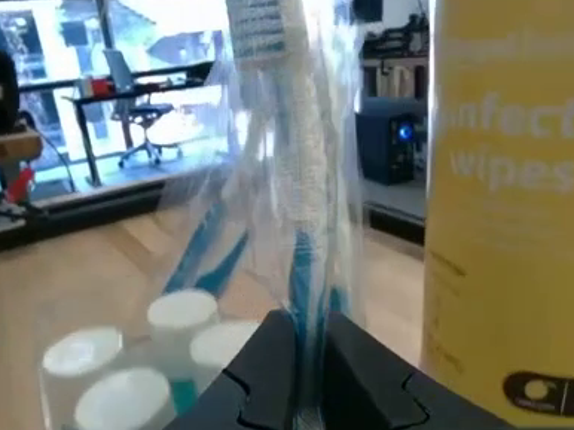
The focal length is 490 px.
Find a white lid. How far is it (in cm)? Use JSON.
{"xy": [122, 403], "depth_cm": 11.2}
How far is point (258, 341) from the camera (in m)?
0.088
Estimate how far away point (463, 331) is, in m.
0.199
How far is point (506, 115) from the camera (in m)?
0.156
